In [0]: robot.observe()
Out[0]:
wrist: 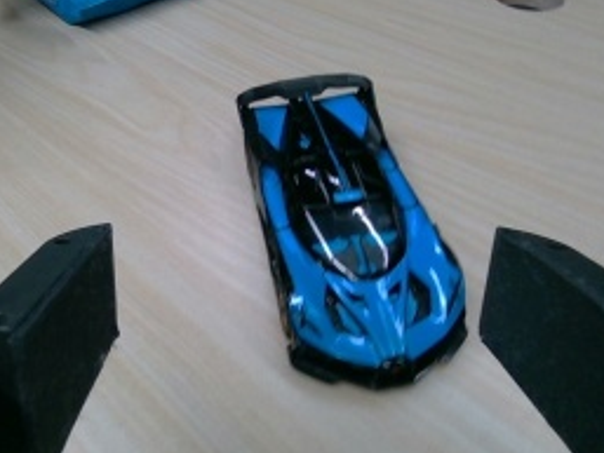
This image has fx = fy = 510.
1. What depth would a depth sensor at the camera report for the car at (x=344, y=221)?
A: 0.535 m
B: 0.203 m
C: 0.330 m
B
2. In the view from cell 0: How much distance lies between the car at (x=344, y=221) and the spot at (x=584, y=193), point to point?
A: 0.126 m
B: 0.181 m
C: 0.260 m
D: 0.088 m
A
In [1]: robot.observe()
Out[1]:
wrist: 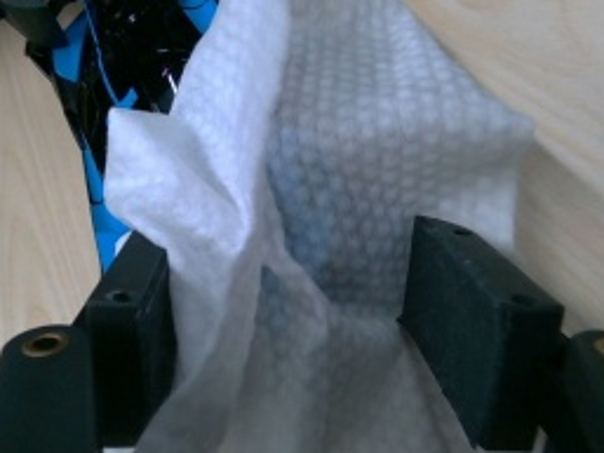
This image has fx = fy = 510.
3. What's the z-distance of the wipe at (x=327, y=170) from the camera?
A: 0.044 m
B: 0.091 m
B
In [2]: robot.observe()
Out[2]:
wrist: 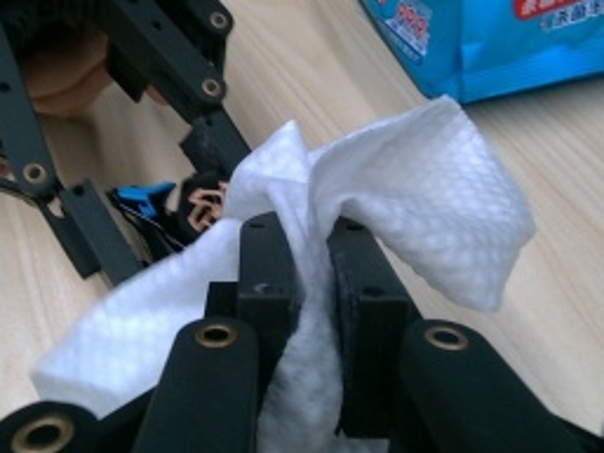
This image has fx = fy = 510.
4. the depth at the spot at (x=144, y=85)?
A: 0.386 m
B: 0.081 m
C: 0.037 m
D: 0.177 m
D
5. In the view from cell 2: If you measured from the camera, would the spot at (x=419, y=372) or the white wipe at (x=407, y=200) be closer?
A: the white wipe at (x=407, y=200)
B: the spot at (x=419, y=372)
B
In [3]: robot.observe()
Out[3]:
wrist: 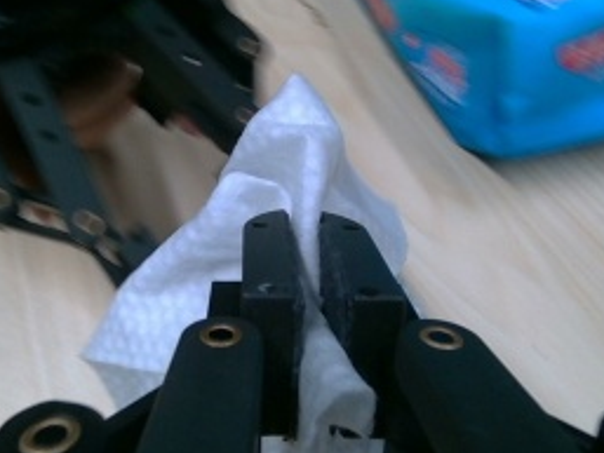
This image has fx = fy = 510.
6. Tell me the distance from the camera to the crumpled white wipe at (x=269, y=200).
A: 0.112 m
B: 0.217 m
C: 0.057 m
A
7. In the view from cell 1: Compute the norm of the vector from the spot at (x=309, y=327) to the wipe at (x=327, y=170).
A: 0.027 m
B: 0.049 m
A
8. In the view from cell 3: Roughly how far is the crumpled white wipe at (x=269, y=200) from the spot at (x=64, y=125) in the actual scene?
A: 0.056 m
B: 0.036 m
A
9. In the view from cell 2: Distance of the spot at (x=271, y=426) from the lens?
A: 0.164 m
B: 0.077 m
B
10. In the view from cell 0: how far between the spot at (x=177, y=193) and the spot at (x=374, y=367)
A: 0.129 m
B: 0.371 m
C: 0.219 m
A
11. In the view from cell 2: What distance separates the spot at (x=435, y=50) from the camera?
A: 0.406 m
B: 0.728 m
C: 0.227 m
C
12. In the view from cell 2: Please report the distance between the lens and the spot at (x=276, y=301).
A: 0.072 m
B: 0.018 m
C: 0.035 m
A
